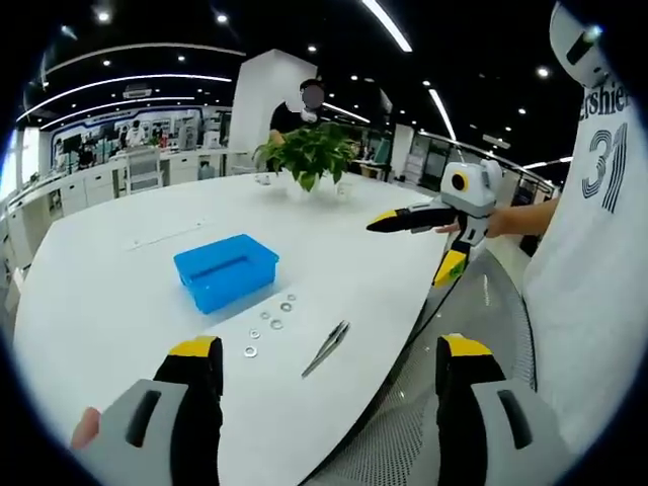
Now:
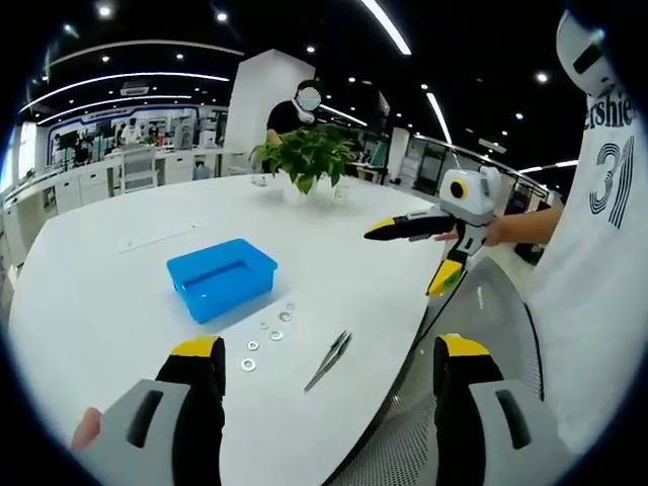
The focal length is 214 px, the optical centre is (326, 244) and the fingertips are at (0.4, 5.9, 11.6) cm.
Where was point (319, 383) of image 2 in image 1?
[316, 369]
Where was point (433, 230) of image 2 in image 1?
[435, 222]
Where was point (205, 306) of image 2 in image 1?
[210, 297]
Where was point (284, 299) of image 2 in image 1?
[285, 291]
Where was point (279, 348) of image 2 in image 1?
[280, 337]
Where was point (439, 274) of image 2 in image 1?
[444, 265]
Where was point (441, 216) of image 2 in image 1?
[443, 208]
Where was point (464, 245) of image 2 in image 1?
[466, 236]
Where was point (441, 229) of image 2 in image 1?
[443, 221]
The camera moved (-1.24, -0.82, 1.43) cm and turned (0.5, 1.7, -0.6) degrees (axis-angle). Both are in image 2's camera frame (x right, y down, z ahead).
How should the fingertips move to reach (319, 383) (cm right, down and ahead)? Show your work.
In image 1: (316, 369)
Lens distortion: large, but it mostly cancels out here
Without the rotation = (316, 369) rotated by (-0.5, -1.7, 0.6) degrees = (308, 372)
Shift in x = 308 - 319 = -11 px
Pixels from centre = 308 - 326 = -18 px
Depth = (focal length * move right - pixels from centre * move ahead) / shift = (214 * (-1.24) - (-18) * 1.43) / (-11) = (-265.36 - (-25.74)) / (-11) = -239.62 / (-11) = 21.8 cm
Right of the camera: about -0.8 cm
Down from the camera: about 16.8 cm
Offset = (right, down, depth) - fingertips = (-0.8, 16.8, 21.8) - (0.4, 5.9, 11.6) = (-1.2, 10.9, 10.2) cm
If I closed now, would that point be between the fingertips? no
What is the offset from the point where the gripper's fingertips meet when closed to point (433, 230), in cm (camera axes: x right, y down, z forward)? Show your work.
In image 1: (435, 222)
Lens distortion: small
Without the rotation = (435, 222) rotated by (-0.5, -1.7, 0.6) degrees = (427, 225)
Shift in x = 427 - 433 = -6 px, too small to triangulate
Estimated depth: about 27.1 cm
Right of the camera: about 14.9 cm
Down from the camera: about -1.9 cm
Offset = (right, down, depth) - fingertips = (14.9, -1.9, 27.1) - (0.4, 5.9, 11.6) = (14.5, -7.8, 15.5) cm
If I closed now, would that point be between the fingertips? no
